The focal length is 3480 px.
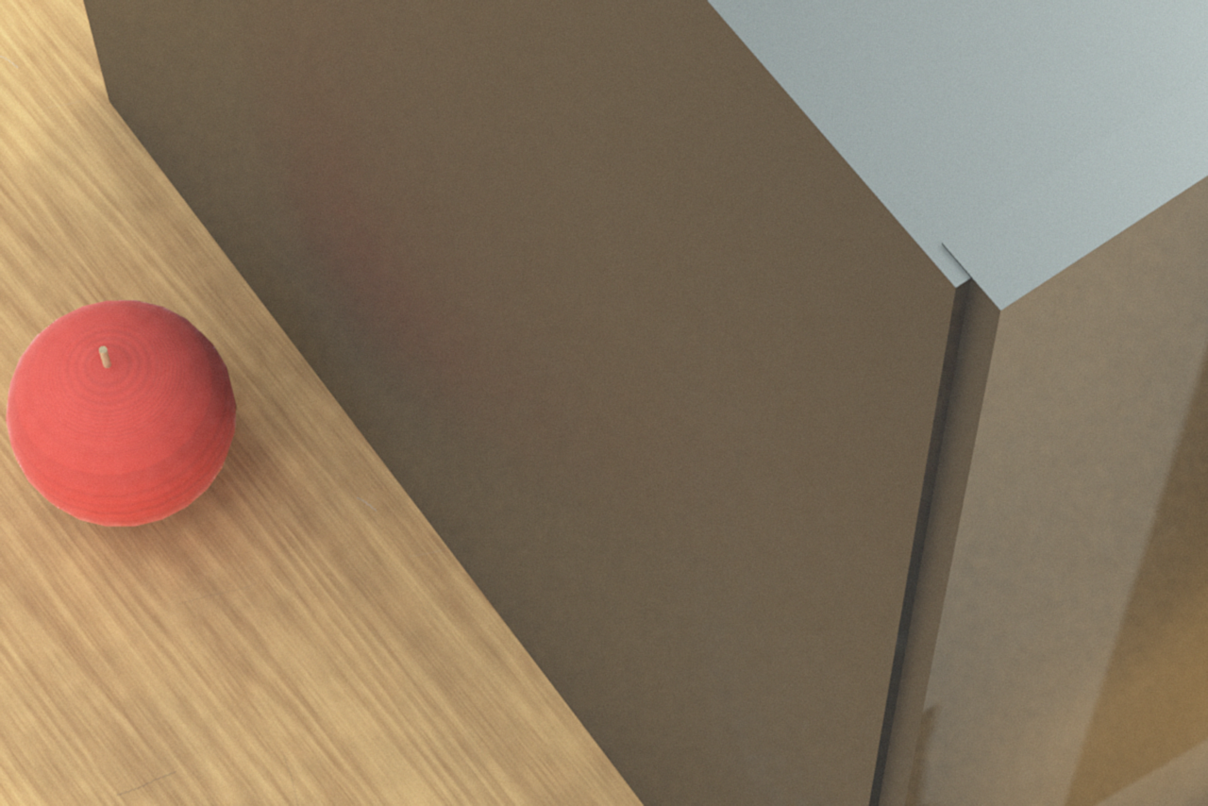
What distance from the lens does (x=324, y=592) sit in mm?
1132

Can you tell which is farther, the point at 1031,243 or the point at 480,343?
the point at 480,343

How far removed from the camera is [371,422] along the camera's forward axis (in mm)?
1134

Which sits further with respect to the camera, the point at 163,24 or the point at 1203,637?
the point at 163,24

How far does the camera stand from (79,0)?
4.054 ft

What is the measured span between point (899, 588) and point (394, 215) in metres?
0.254

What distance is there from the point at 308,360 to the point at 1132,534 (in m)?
0.433

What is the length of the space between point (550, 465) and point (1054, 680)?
6.79 inches

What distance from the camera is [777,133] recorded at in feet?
2.185

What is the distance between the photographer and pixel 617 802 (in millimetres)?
1098

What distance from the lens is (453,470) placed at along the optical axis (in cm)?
106.8

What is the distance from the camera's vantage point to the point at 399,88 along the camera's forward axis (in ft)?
2.889

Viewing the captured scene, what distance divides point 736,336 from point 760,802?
0.803ft

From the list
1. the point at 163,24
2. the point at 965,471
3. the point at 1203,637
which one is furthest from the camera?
the point at 163,24

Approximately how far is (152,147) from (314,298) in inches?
4.88

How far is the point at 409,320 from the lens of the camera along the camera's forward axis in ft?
3.314

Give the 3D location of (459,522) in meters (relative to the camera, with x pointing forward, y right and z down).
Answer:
(1.102, -0.046, 0.038)

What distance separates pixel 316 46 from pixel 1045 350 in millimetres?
325

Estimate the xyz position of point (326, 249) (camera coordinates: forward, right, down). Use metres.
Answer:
(1.052, -0.084, -0.046)

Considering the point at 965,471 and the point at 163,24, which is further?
the point at 163,24

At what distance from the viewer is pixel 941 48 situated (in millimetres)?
654

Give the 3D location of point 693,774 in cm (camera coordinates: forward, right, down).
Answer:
(101.6, 2.6, 10.8)

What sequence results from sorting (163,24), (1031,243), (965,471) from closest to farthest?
(1031,243), (965,471), (163,24)
